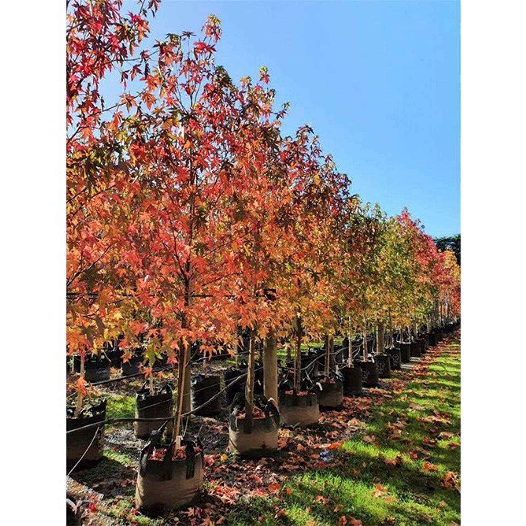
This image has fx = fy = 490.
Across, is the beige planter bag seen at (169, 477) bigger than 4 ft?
nope

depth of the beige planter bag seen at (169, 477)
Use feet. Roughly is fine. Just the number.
12

